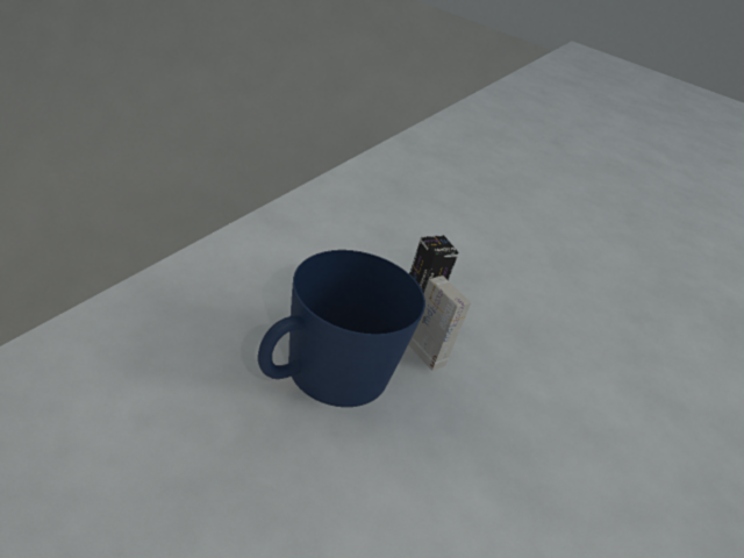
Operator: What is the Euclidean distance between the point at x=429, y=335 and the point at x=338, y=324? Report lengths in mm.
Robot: 75 millimeters
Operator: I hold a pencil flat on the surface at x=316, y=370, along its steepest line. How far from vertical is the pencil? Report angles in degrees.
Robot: 6°
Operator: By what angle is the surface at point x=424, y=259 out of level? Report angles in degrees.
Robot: 90°
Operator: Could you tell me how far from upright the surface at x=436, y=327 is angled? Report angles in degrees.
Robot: 0°
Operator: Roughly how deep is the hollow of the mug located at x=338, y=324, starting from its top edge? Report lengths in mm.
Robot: 78 millimeters
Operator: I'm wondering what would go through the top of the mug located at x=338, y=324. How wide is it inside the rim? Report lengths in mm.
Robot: 93 millimeters
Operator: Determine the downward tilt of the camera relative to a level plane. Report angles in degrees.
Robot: 35°
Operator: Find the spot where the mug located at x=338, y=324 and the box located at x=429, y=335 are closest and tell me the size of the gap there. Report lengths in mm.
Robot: 23 millimeters
